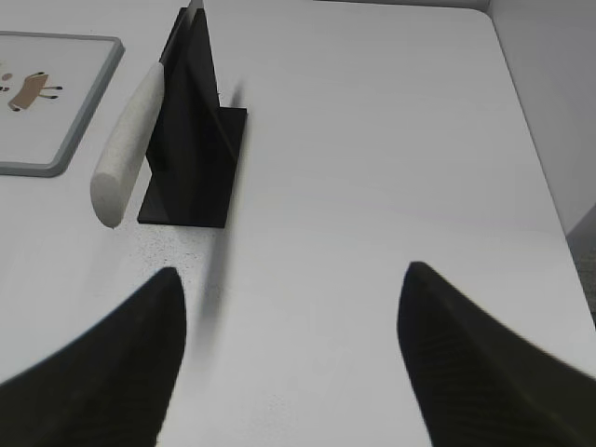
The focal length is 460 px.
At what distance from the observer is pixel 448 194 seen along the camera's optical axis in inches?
16.99

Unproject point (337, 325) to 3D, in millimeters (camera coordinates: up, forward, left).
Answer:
(-92, 352, -29)

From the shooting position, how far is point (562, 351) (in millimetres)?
344

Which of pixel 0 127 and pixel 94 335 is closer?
pixel 94 335

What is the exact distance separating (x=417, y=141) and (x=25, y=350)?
39.1cm

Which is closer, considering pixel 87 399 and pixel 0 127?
pixel 87 399

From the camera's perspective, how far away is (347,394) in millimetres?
323

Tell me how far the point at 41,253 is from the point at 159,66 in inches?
7.61

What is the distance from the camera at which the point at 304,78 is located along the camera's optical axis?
21.08 inches

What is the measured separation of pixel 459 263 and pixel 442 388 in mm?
312

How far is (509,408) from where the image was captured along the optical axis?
0.066m

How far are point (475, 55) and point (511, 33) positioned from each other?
0.150ft

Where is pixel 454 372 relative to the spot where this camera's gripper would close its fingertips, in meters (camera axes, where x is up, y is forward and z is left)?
(-0.006, -0.034, -0.031)

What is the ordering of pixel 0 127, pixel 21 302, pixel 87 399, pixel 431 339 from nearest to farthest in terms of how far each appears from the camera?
pixel 87 399, pixel 431 339, pixel 21 302, pixel 0 127

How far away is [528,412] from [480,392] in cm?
1.5

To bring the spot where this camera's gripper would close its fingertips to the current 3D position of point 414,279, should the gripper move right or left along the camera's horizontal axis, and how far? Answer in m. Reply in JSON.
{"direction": "right", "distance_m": 0.028}

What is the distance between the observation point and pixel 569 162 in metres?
0.411

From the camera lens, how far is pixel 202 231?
0.404 meters

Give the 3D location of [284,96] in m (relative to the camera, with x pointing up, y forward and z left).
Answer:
(0.124, 0.516, 0.017)

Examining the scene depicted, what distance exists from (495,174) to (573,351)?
0.570ft

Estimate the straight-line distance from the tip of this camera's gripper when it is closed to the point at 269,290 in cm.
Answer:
25.3

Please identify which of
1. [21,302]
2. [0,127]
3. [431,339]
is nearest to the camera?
[431,339]

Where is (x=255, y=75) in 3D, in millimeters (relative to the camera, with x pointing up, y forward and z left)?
(153, 538, 52)

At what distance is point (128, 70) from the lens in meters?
0.542

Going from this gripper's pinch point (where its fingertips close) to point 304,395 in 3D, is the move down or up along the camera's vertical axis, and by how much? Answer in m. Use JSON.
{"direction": "down", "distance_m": 0.107}

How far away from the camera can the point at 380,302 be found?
364 mm

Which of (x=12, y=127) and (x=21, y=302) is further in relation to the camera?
(x=12, y=127)
